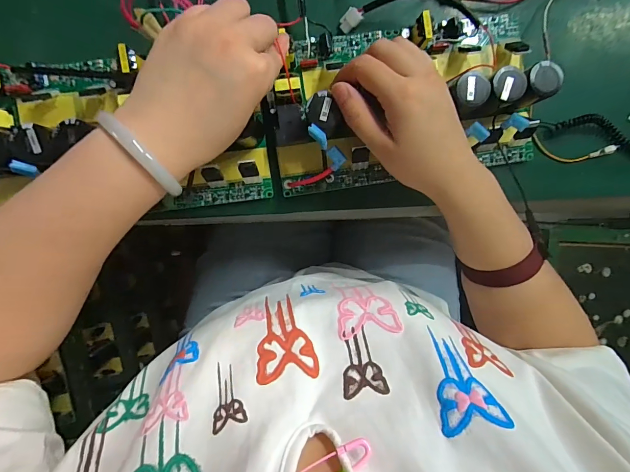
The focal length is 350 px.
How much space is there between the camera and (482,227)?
26.5cm

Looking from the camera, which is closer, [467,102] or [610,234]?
[467,102]

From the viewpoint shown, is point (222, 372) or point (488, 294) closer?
point (222, 372)

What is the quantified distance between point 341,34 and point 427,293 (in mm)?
350

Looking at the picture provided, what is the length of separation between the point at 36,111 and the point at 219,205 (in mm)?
177

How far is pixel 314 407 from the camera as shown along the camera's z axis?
21.7 cm

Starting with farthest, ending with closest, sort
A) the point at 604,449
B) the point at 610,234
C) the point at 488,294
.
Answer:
the point at 610,234, the point at 488,294, the point at 604,449

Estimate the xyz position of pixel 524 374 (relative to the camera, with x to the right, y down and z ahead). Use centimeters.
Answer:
(14.7, 9.6, 24.2)

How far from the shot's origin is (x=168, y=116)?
0.695ft

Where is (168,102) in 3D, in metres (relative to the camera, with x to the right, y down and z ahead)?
(-0.087, -0.080, 0.211)

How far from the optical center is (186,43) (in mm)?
212

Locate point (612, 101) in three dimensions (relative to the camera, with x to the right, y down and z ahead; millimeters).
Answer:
(292, -132, 317)

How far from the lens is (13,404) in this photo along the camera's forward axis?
0.767ft

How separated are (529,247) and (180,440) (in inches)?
11.21

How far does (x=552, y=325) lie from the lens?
296mm

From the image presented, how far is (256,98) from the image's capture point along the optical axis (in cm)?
22.7

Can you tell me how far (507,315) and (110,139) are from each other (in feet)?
1.10

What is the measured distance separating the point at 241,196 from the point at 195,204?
0.04m

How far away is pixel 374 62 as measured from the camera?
24.5cm

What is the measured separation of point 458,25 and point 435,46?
0.092 feet

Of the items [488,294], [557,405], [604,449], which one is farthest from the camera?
[488,294]

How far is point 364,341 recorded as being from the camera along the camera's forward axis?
243 mm

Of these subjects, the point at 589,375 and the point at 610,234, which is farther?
the point at 610,234
